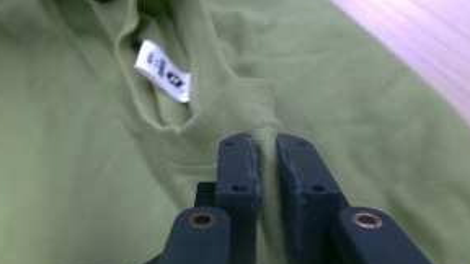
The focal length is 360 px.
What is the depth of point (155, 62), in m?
0.181
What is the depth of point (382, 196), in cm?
15.0
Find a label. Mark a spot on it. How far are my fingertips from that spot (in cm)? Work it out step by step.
Where the fingertips would meet: at (258, 168), depth ≈ 11.2 cm
Label: at (164, 70), depth ≈ 18.2 cm
Forward = object depth − fingertip depth = 18.2 − 11.2 = 7.0 cm
Right of the fingertips ≈ -4.3 cm
Down from the fingertips ≈ -4.5 cm
Total distance = √(forward² + right² + down²) = √(7.0² + (-4.3)² + (-4.5)²) = 9.4 cm
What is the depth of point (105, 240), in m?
0.164
